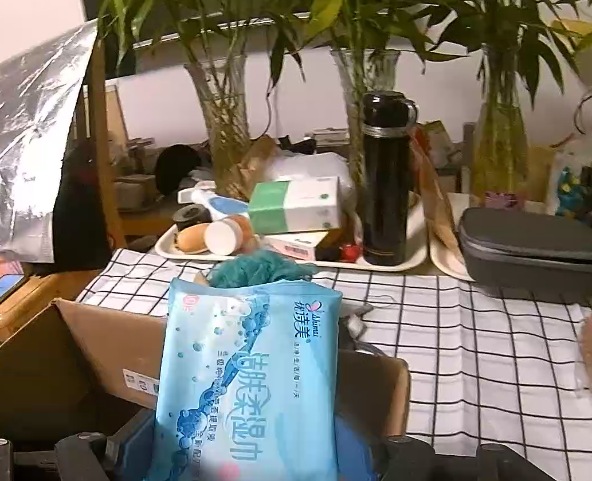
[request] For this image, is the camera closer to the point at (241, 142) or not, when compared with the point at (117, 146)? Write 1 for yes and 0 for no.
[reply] 1
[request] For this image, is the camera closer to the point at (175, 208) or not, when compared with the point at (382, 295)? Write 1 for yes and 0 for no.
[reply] 0
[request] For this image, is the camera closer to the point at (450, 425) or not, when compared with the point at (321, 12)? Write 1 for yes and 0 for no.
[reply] 1
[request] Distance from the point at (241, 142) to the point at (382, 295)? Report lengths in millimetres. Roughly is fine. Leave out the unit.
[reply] 400
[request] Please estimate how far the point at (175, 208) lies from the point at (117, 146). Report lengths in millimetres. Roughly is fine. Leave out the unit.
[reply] 425
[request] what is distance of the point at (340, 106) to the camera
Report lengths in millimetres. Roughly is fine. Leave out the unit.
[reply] 1224
